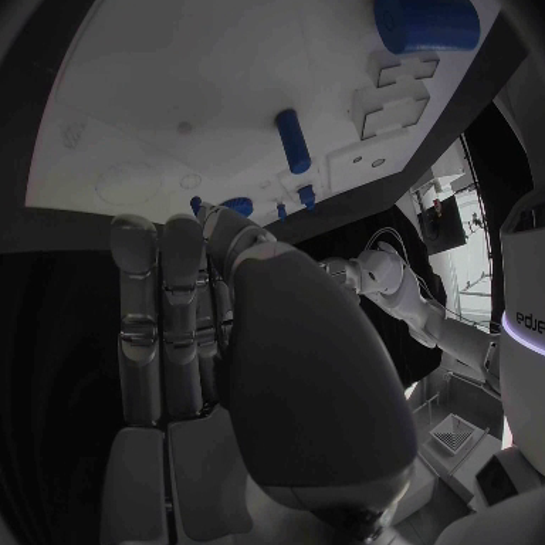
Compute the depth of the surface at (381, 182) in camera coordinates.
Roughly 372 mm
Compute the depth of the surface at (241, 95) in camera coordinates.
Roughly 101 mm
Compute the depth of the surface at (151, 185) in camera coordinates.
Roughly 155 mm
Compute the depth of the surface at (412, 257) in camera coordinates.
Roughly 1363 mm
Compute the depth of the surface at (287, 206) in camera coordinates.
Roughly 331 mm
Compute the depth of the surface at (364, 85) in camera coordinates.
Roughly 121 mm
